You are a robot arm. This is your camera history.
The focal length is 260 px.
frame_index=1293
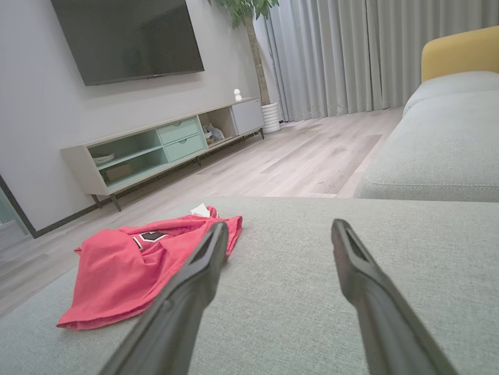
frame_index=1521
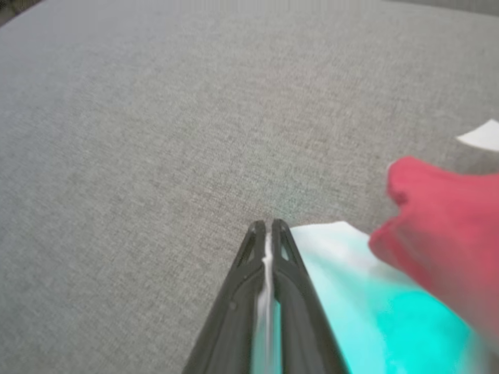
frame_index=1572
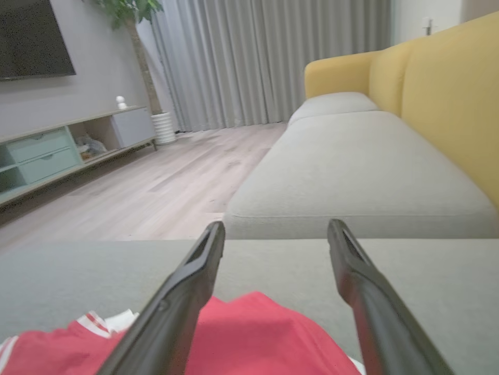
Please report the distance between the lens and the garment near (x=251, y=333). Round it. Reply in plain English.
The depth of the garment near (x=251, y=333) is 18 cm.

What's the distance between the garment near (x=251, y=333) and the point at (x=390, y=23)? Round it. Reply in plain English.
The segment joining the garment near (x=251, y=333) and the point at (x=390, y=23) has a length of 359 cm.

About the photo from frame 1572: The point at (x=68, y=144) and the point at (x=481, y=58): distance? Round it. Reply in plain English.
The straight-line distance between the point at (x=68, y=144) and the point at (x=481, y=58) is 248 cm.

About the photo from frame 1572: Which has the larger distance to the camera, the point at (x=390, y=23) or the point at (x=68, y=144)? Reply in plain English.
Seen from the camera, of the point at (x=390, y=23) and the point at (x=68, y=144) the further one is the point at (x=390, y=23).

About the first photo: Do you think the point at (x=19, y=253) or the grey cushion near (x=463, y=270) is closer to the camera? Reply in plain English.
Depth-wise, of the point at (x=19, y=253) and the grey cushion near (x=463, y=270), the nearer is the grey cushion near (x=463, y=270).

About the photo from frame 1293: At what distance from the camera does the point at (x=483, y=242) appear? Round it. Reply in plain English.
Judging by eye, the point at (x=483, y=242) is 24 cm from the camera.

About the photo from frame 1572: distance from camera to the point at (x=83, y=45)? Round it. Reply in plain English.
The camera is separated from the point at (x=83, y=45) by 265 cm.

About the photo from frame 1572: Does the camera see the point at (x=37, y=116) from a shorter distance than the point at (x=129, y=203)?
no

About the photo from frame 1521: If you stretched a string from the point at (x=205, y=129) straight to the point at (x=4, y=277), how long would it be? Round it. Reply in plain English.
The vector from the point at (x=205, y=129) to the point at (x=4, y=277) has a length of 12 cm.

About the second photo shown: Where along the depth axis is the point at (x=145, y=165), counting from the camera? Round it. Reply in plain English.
The estimated depth of the point at (x=145, y=165) from the camera is 14 cm.

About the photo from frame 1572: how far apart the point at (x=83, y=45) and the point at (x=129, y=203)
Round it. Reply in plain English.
The straight-line distance between the point at (x=83, y=45) and the point at (x=129, y=203) is 195 cm.

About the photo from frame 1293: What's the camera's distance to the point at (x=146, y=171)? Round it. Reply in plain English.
Measured from the camera, the point at (x=146, y=171) is 216 cm away.

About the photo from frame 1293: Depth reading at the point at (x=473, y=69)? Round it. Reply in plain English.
From the lens, the point at (x=473, y=69) is about 194 cm away.

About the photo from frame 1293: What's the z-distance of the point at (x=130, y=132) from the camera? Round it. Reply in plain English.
Seen from the camera, the point at (x=130, y=132) lies at a depth of 202 cm.

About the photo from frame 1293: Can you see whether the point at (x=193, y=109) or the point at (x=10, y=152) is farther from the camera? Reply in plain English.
Seen from the camera, of the point at (x=193, y=109) and the point at (x=10, y=152) the further one is the point at (x=193, y=109).

